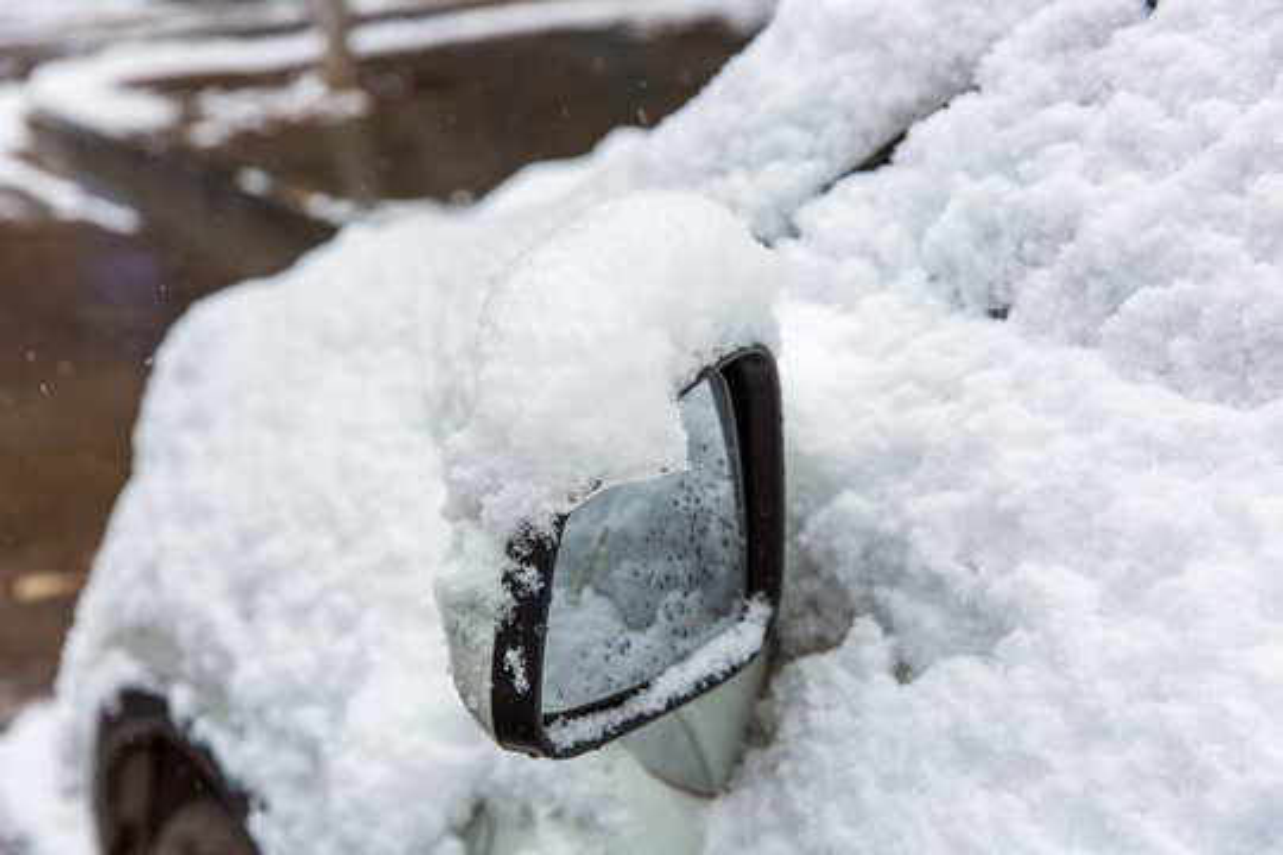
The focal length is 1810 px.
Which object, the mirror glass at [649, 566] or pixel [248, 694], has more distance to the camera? Pixel [248, 694]
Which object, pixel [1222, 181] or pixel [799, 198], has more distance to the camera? Pixel [799, 198]
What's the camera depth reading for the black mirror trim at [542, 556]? 766 mm
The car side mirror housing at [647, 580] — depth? 860 mm
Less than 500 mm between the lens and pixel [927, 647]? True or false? False
